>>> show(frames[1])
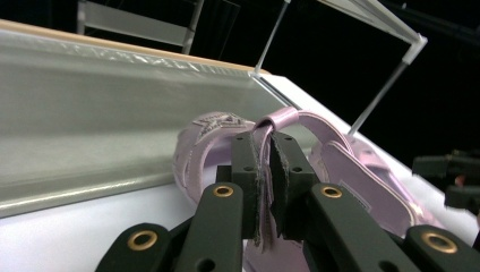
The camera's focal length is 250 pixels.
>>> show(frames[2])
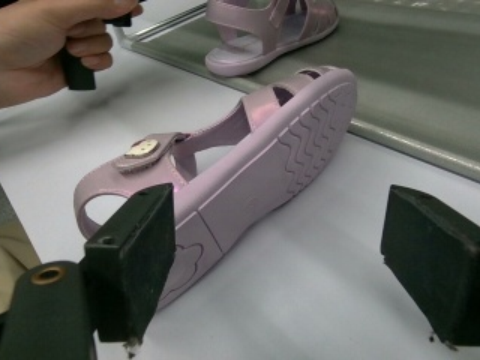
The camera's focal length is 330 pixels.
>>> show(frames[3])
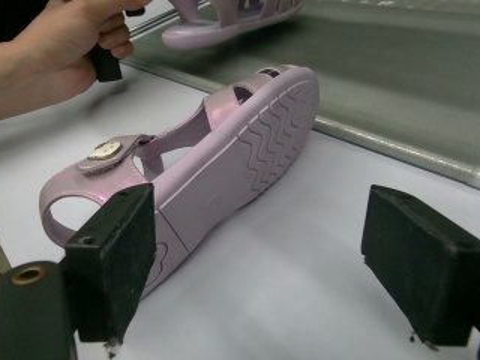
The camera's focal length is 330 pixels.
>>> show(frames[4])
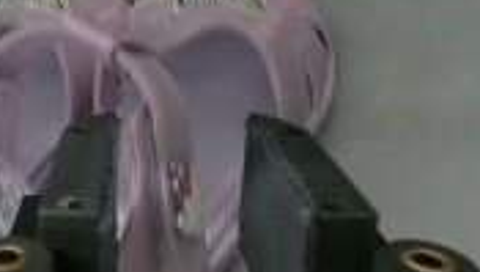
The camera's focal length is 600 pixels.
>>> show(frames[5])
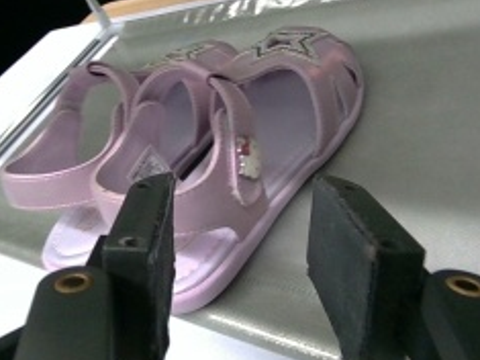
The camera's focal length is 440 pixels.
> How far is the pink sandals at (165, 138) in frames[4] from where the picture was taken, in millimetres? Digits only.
119
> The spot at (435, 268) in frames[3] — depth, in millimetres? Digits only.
73
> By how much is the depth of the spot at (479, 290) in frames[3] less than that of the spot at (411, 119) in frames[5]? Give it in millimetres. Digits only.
142
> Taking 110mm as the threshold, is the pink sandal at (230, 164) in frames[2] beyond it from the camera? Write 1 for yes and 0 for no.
1
